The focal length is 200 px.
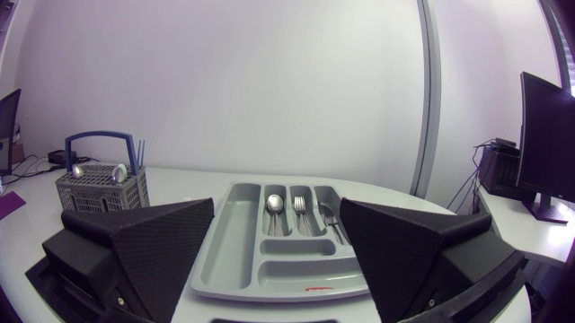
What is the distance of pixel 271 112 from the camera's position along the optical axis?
77.8cm

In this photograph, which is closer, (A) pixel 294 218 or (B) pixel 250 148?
(A) pixel 294 218

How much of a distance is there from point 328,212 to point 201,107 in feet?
1.989

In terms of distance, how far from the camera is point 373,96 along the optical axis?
77.7cm

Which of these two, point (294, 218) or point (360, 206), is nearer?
point (360, 206)

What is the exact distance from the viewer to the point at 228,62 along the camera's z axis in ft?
2.385

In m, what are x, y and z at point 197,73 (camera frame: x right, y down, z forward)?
(-0.328, -0.313, 0.730)

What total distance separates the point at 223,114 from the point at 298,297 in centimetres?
69.4

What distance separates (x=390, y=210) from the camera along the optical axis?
72mm

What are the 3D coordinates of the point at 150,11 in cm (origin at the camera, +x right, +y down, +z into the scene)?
(-60.3, -65.7, 64.2)

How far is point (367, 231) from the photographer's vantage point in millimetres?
80

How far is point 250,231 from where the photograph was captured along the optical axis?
1.346 feet

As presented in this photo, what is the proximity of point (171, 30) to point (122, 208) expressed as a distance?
2.496 feet

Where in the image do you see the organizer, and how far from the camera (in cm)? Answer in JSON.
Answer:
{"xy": [296, 270], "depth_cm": 27.6}

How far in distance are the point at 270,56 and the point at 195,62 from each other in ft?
1.002

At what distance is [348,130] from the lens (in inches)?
31.70

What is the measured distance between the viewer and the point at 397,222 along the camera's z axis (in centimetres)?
6.2

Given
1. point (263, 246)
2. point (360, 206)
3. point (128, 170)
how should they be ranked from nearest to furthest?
point (360, 206), point (263, 246), point (128, 170)
